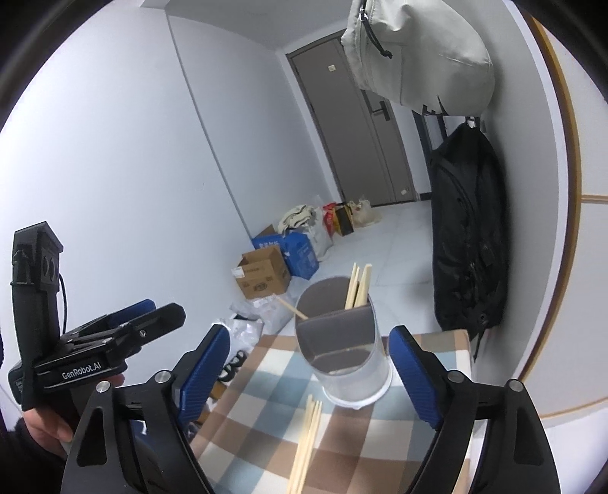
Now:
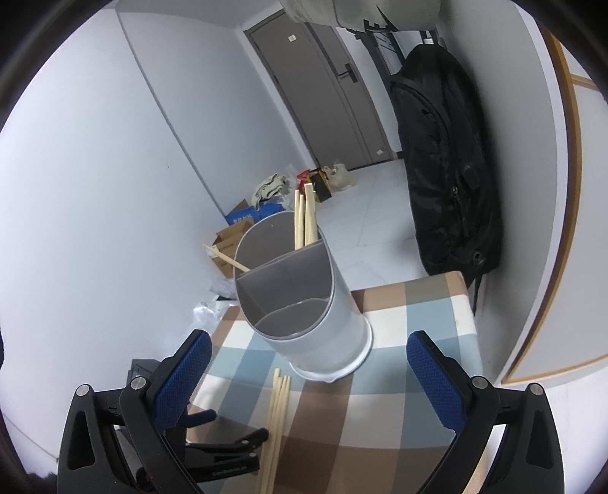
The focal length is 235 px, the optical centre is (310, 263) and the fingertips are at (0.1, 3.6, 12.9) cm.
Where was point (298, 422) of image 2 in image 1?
[327, 438]
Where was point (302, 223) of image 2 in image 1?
[355, 289]
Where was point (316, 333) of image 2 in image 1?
[357, 373]
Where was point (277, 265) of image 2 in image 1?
[332, 319]
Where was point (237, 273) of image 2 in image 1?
[296, 318]
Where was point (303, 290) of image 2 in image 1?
[350, 340]
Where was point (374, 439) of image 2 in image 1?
[387, 452]
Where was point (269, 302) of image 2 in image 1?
[321, 345]
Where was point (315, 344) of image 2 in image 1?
[353, 381]
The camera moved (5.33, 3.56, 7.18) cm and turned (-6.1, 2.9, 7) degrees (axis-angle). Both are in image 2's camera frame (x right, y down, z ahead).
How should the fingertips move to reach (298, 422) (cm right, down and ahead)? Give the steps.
In image 1: (327, 438)
Lens distortion: too large to triangulate
Estimated depth ≈ 22.7 cm
Right of the camera ≈ -1.4 cm
Down from the camera ≈ 18.3 cm
Offset = (right, down, depth) - fingertips = (-1.4, 18.3, 22.7) - (0.1, 3.6, 12.9) = (-1.5, 14.7, 9.8) cm
Is that point where the fingertips would close? no
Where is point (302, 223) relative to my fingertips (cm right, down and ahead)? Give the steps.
In image 1: (355, 289)
Lens distortion: small
With the camera's turn undone = (355, 289) rotated by (6.1, -2.9, -7) degrees = (344, 259)
Shift in x = 344 - 302 = 42 px
Pixels from centre = 344 - 310 = 34 px
Depth = (focal length * move right - pixels from centre * move ahead) / shift = (235 * 5.33 - 34 * 7.18) / 42 = (1252.55 - 244.12) / 42 = 1008.43 / 42 = 24.0 cm
Right of the camera = (x - centre x) * depth / focal length = (302 - 310) * 24.0 / 235 = -0.8 cm
Down from the camera = (y - centre y) * depth / focal length = (223 - 263) * 24.0 / 235 = -4.1 cm
Offset = (right, down, depth) - fingertips = (-0.8, -4.1, 24.0) - (0.1, 3.6, 12.9) = (-0.9, -7.7, 11.1) cm
Is that point where the fingertips would close? no
